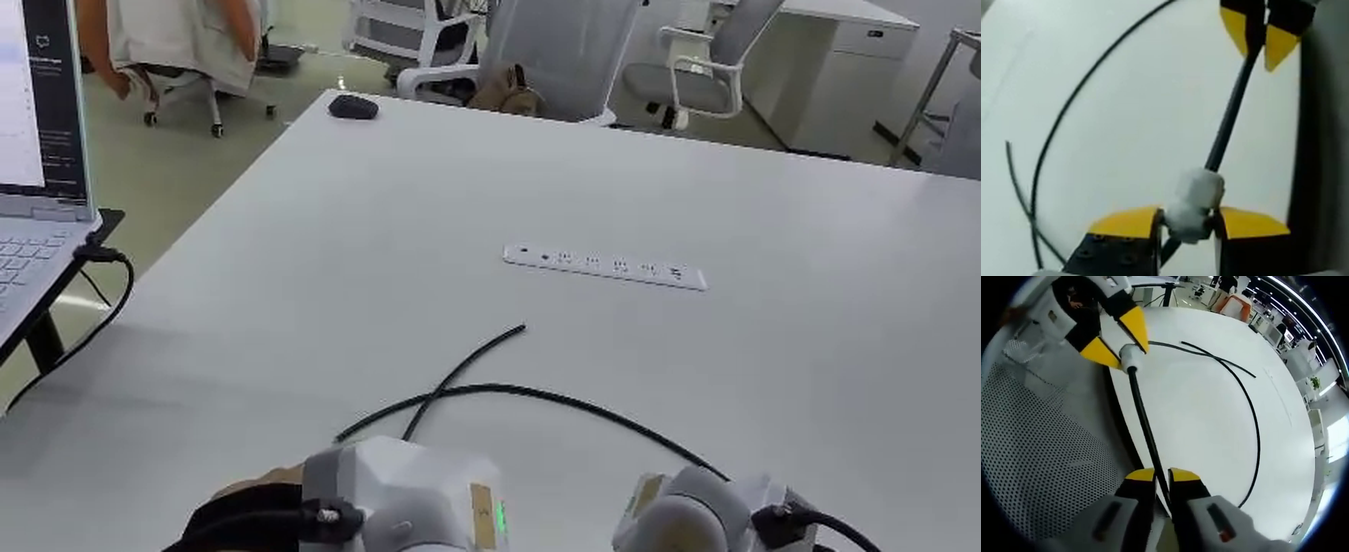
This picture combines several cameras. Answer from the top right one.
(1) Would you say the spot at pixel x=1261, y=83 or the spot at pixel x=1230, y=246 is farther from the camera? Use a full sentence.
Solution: Comparing the spot at pixel x=1230, y=246 and the spot at pixel x=1261, y=83, the more distant object is the spot at pixel x=1261, y=83.
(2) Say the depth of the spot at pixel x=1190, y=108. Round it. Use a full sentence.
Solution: Relative to the camera, the spot at pixel x=1190, y=108 sits at a depth of 29 centimeters.
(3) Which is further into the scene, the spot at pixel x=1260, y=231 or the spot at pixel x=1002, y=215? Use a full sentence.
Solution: Of the spot at pixel x=1260, y=231 and the spot at pixel x=1002, y=215, the more remote from the camera is the spot at pixel x=1002, y=215.
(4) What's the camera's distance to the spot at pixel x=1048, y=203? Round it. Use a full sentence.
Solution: The depth of the spot at pixel x=1048, y=203 is 33 centimeters.
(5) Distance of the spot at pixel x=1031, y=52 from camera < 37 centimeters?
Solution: no
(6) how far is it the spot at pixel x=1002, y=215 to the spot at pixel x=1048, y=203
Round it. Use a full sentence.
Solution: The estimated distance from the spot at pixel x=1048, y=203 to the spot at pixel x=1002, y=215 is 11 centimeters.
